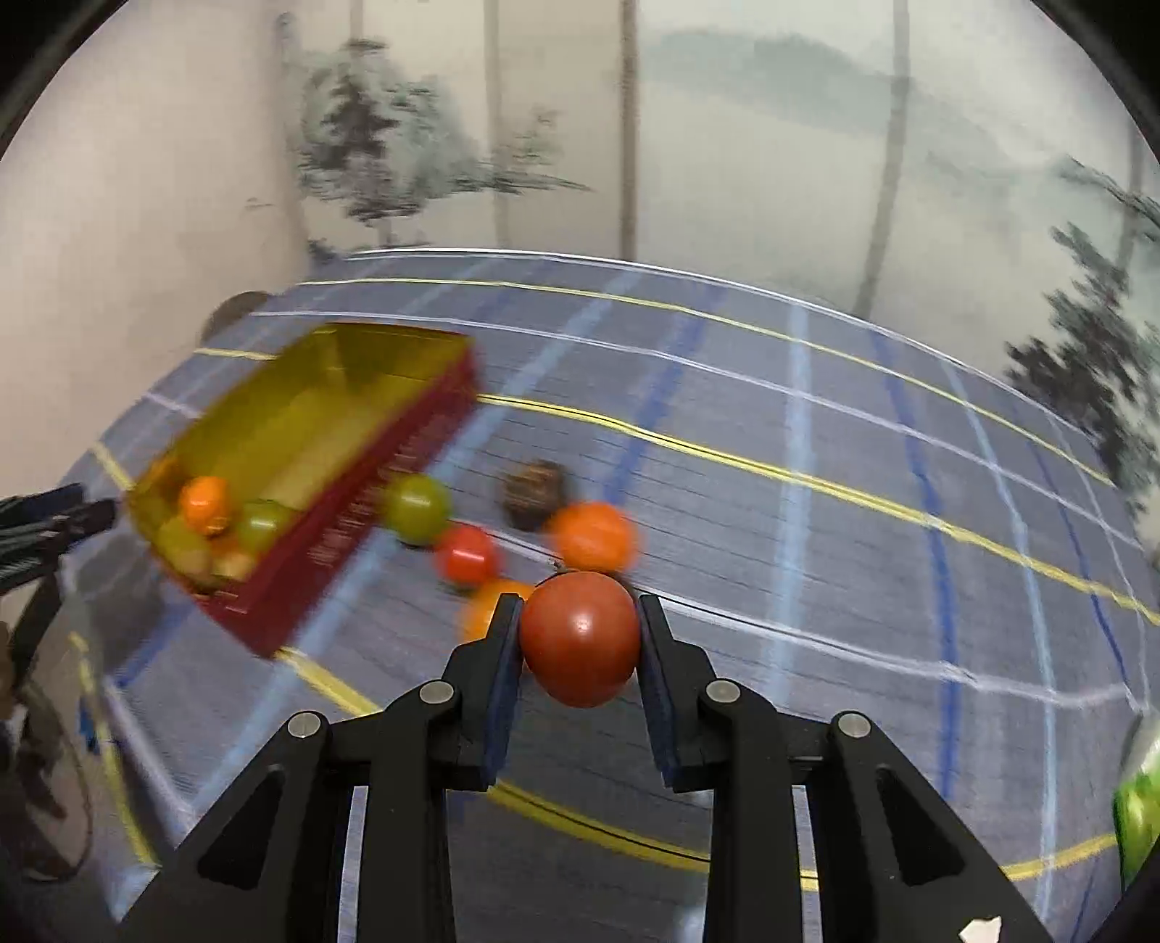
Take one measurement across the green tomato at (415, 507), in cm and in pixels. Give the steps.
Actual size ≈ 3.4 cm
Endpoints: (397, 535), (435, 479)
Size in the image = sqrt((435 - 397)^2 + (535 - 479)^2) = 68 px
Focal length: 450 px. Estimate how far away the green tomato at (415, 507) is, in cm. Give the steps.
Distance from the camera = focal length * actual size / size in the image = 450 * 3.4 / 68 = 22.5 cm
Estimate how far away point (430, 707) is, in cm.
7.0
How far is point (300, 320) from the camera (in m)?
0.468
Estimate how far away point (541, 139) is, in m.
0.807
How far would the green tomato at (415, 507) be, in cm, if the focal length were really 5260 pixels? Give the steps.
Distance from the camera = focal length * actual size / size in the image = 5260 * 3.4 / 68 = 263.0 cm
